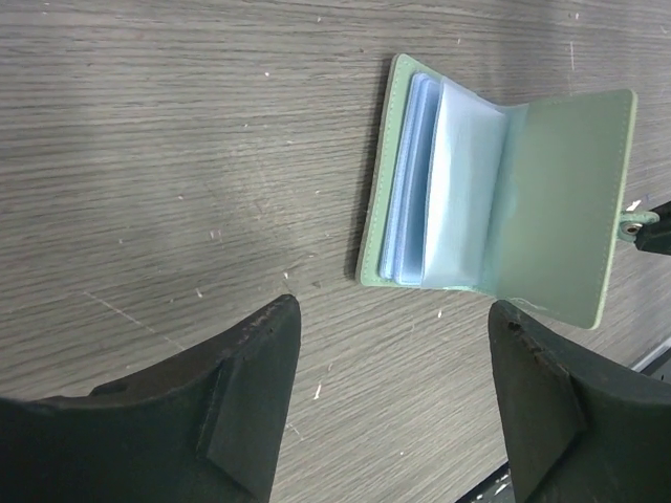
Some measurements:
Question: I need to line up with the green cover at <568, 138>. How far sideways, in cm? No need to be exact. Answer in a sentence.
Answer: The lateral move that lines the hand up with the green cover at <568, 138> is 8cm right.

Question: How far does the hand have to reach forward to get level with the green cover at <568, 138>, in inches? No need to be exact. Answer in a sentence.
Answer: The axial distance from the jaws to the green cover at <568, 138> is 4in.

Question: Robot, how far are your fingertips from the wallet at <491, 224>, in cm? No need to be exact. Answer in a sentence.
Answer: The distance separating the wallet at <491, 224> from the fingertips is 11cm.

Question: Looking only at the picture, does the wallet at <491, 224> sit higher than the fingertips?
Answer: Yes.

